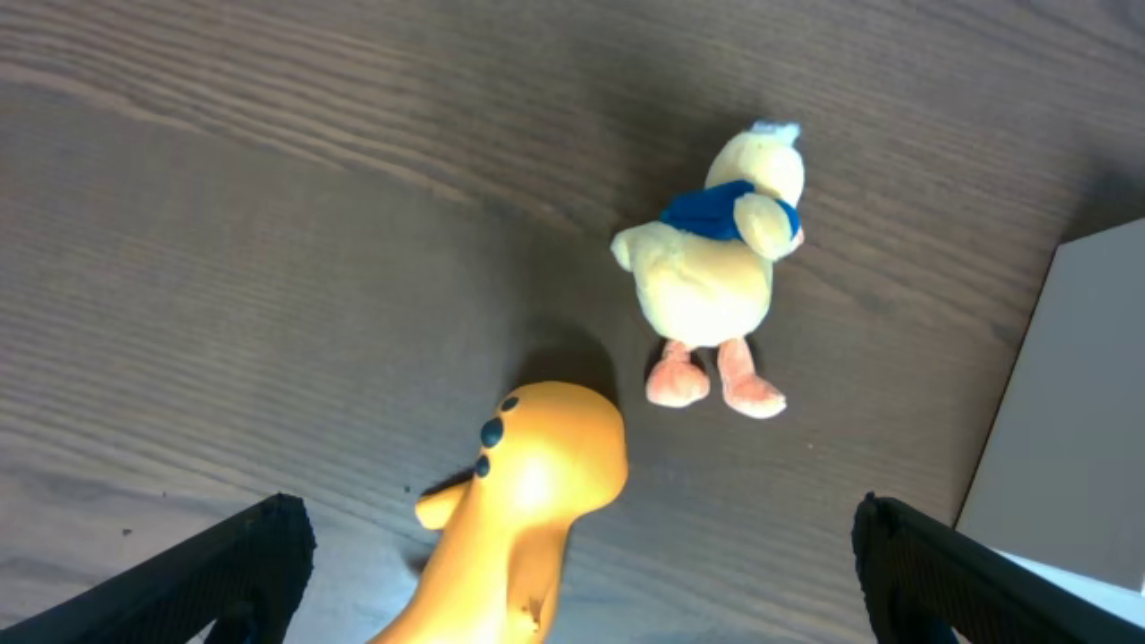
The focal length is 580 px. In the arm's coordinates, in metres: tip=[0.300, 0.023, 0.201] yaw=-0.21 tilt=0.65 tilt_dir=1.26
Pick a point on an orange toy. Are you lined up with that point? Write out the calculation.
Orange toy: at (521, 521)
Spot straight below the gripper: (545, 469)
Error right in the picture ≈ -0.009 m
Error up in the picture ≈ -0.021 m
Picture right, in the arm's axes = (cos(yaw), sin(yaw)) = (cos(-0.21), sin(-0.21)) = (0.978, -0.208)
Picture up, in the arm's axes = (-sin(yaw), cos(yaw)) = (0.208, 0.978)
Move = error right · picture right + error up · picture up = -0.009 · (0.978, -0.208) + (-0.021) · (0.208, 0.978) = (-0.013, -0.019) m
New position = tip + move = (0.300, 0.023) + (-0.013, -0.019) = (0.287, 0.004) m
Distance to move = √((-0.013)² + (-0.019)²) = 0.023 m
Lined up (within 0.02 m)? 0.023 ≥ 0.02, so no
